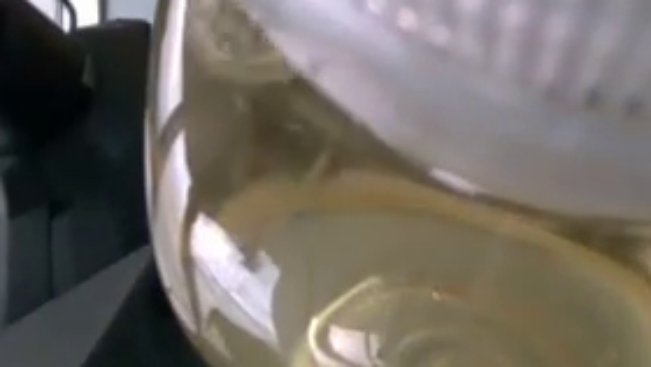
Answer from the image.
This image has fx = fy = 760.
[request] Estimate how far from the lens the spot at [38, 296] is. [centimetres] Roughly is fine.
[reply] Roughly 50 cm from the viewpoint.
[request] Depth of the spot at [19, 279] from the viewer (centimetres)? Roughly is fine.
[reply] I'd say 52 cm.
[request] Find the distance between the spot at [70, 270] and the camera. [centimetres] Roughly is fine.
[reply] Around 50 cm.
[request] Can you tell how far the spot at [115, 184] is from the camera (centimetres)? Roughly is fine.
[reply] I'd say 51 cm.
